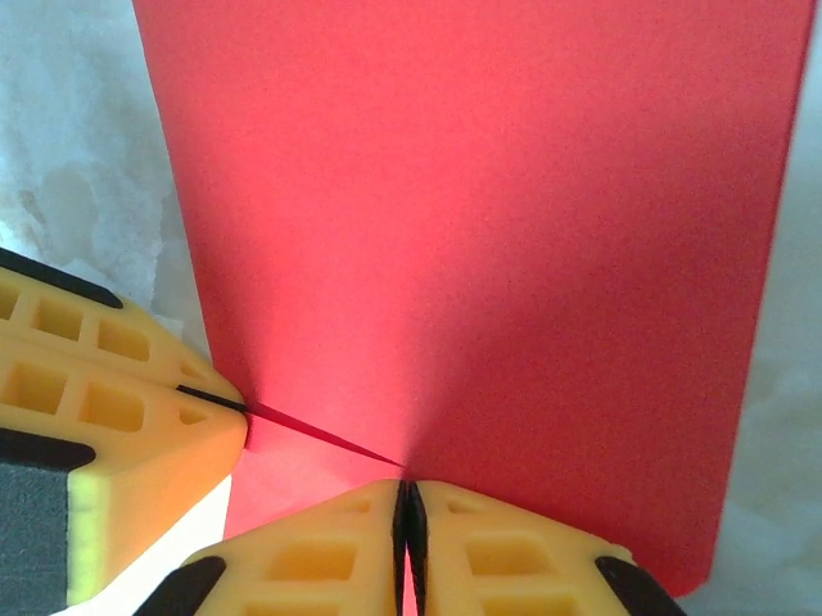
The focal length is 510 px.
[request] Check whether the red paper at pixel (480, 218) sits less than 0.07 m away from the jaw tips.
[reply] Yes
